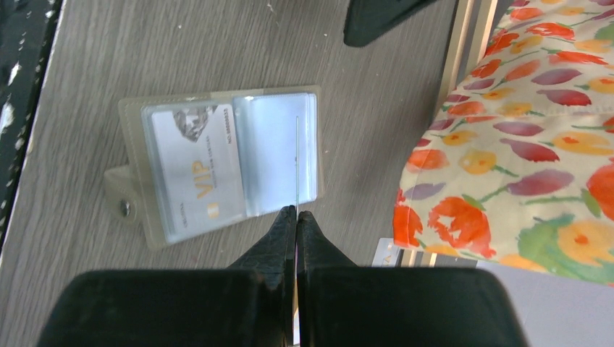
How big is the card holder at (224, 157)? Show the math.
True size ~ 16.3 cm
Edges: (104, 176), (319, 161)
Size in the image = sqrt((319 - 104)**2 + (176 - 161)**2) = 216 px
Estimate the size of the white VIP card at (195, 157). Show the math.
True size ~ 9.1 cm
Edges: (189, 105), (205, 231)
Size in the image = sqrt((205 - 189)**2 + (231 - 105)**2) = 127 px
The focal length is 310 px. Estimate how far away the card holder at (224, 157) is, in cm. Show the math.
Distance = focal length * true size / size in the image = 310 * 16.3 / 216 = 23.4 cm
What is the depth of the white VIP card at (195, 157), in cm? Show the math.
Distance = focal length * true size / size in the image = 310 * 9.1 / 127 = 22.2 cm
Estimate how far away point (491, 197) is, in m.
0.213
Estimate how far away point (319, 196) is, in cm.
30.8
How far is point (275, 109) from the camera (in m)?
0.244
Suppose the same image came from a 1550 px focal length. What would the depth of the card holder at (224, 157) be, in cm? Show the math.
Distance = focal length * true size / size in the image = 1550 * 16.3 / 216 = 117.0 cm
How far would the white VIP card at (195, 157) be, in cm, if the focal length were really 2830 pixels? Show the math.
Distance = focal length * true size / size in the image = 2830 * 9.1 / 127 = 202.8 cm
